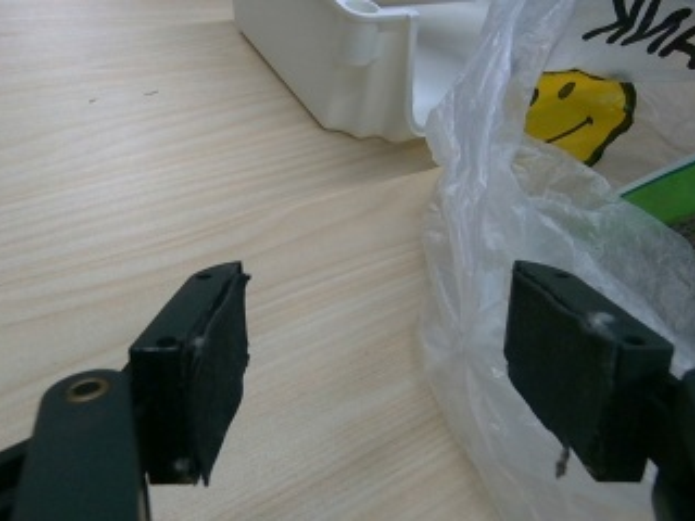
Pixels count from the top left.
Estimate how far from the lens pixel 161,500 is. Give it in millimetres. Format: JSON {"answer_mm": 145}
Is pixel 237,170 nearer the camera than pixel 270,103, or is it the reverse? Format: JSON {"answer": "pixel 237,170"}
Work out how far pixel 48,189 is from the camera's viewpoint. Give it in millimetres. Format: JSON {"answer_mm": 221}
